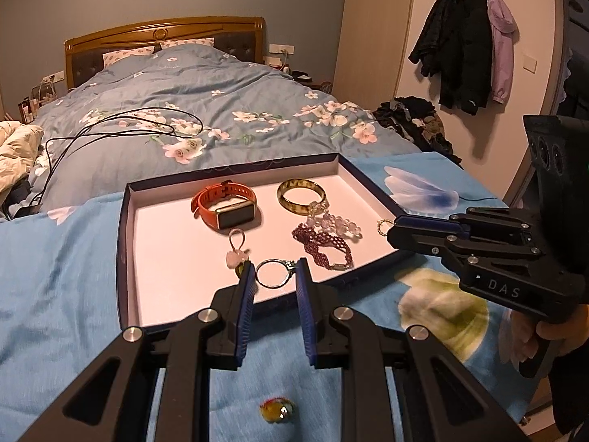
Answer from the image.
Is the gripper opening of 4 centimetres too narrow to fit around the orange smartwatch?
yes
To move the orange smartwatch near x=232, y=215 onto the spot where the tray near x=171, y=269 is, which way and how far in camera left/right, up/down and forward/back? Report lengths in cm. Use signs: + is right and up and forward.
[-5.3, -4.8, -4.2]
